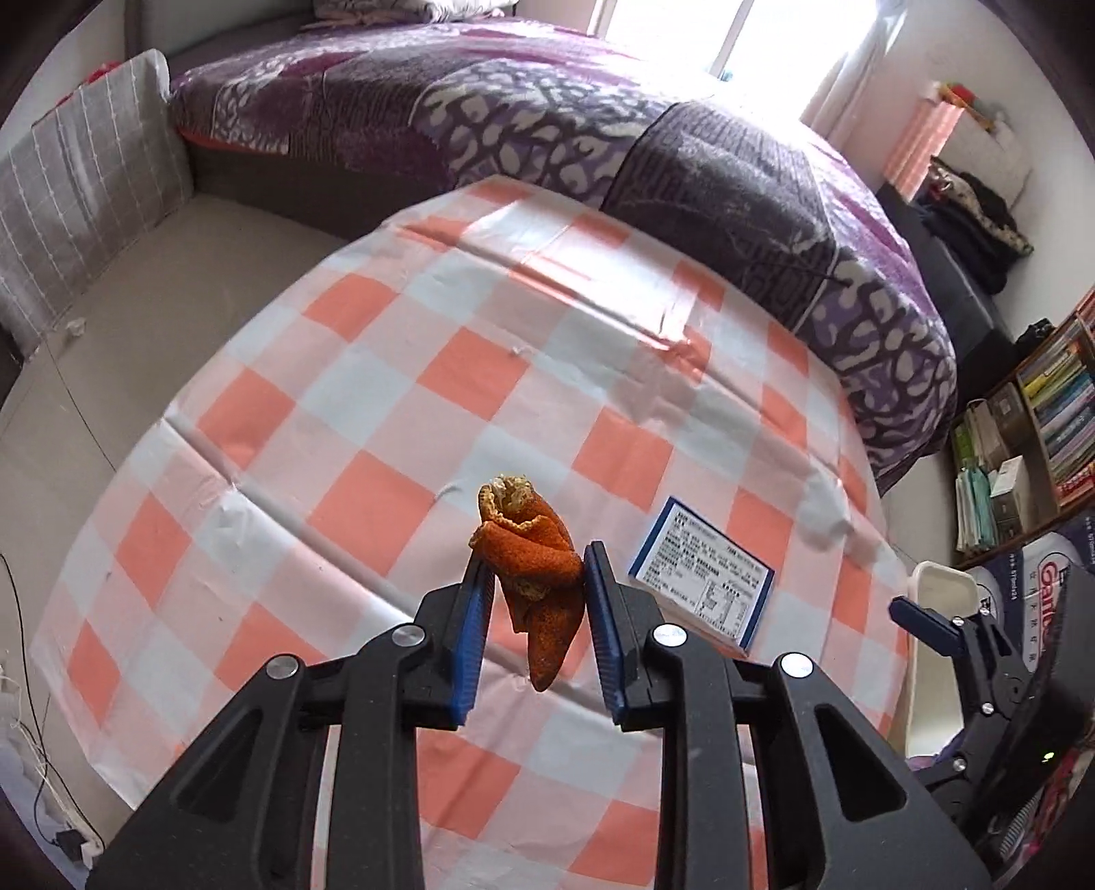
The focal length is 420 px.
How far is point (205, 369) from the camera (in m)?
0.232
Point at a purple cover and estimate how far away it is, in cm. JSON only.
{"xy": [685, 151], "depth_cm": 36.7}
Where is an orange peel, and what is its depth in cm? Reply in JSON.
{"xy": [531, 569], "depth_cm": 10.0}
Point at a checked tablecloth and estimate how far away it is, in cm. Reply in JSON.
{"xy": [384, 425], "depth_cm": 24.3}
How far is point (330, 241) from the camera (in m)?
0.666
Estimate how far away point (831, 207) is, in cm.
43.1
